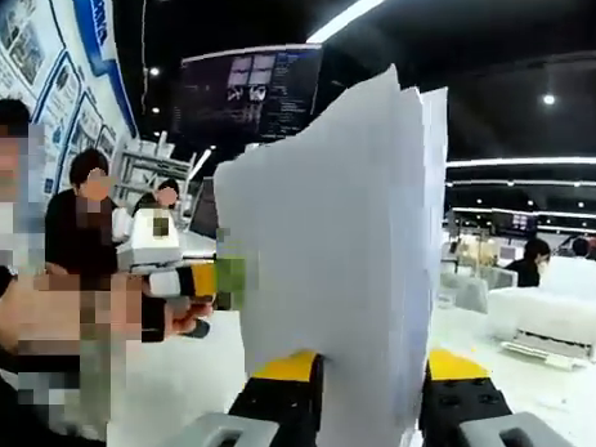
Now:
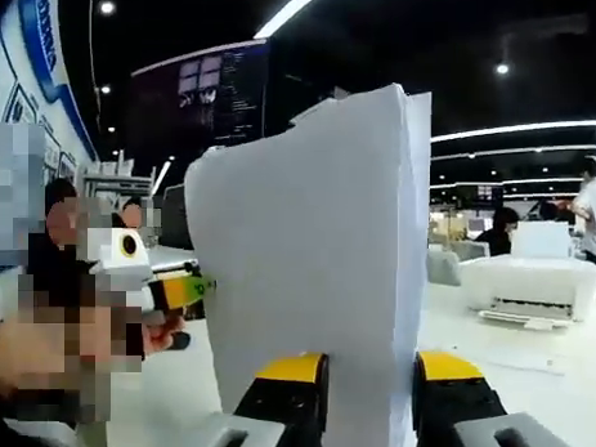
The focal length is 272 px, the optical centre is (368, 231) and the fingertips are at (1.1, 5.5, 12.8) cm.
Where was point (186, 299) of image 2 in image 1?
[214, 288]
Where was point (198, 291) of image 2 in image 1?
[226, 282]
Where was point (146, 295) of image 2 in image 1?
[172, 279]
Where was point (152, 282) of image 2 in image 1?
[180, 267]
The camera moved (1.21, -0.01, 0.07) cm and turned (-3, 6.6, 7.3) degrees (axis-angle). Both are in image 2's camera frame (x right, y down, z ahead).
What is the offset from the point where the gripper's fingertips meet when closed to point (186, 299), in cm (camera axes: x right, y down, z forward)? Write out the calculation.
Match in image 1: (214, 288)
Lens distortion: too large to triangulate
Depth ~ 18.3 cm
Right of the camera ~ -15.1 cm
Down from the camera ~ 5.6 cm
From the fingertips = (right, down, depth) - fingertips = (-15.1, 5.6, 18.3) - (1.1, 5.5, 12.8) = (-16.2, 0.1, 5.5) cm
Would the fingertips close on that exact spot? no
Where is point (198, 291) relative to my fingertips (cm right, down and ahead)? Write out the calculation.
Match in image 1: (226, 282)
Lens distortion: too large to triangulate
Depth ~ 18.7 cm
Right of the camera ~ -13.9 cm
Down from the camera ~ 4.9 cm
From the fingertips = (right, down, depth) - fingertips = (-13.9, 4.9, 18.7) - (1.1, 5.5, 12.8) = (-15.0, -0.6, 5.9) cm
Would the fingertips close on that exact spot? no
